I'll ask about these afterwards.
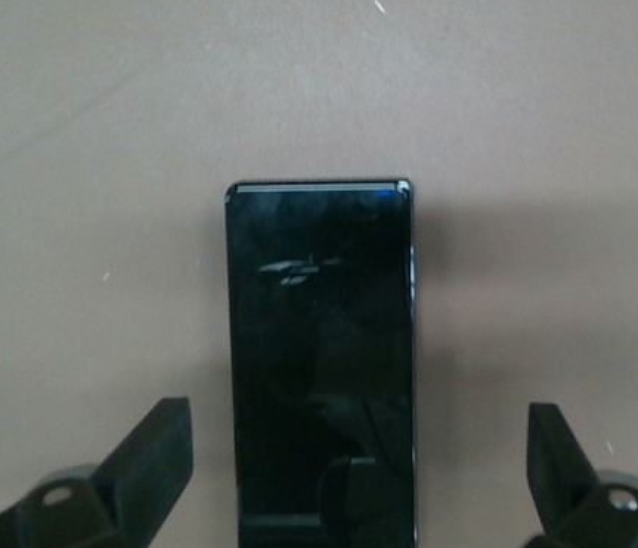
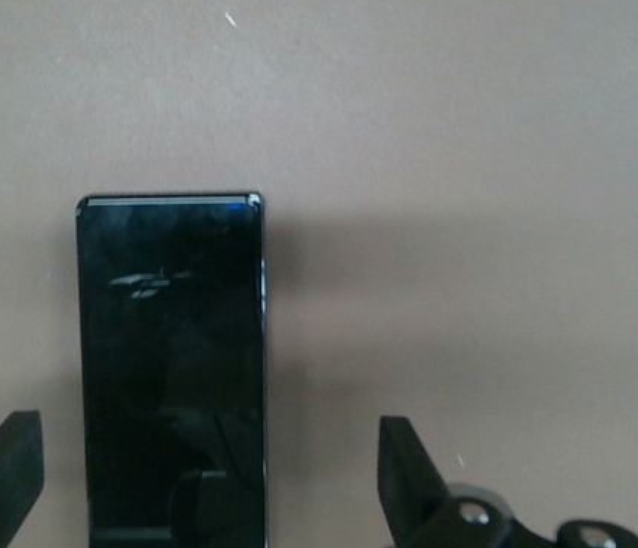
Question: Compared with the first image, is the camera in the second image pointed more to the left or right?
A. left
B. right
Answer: B

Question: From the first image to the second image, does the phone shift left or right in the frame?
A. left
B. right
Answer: A

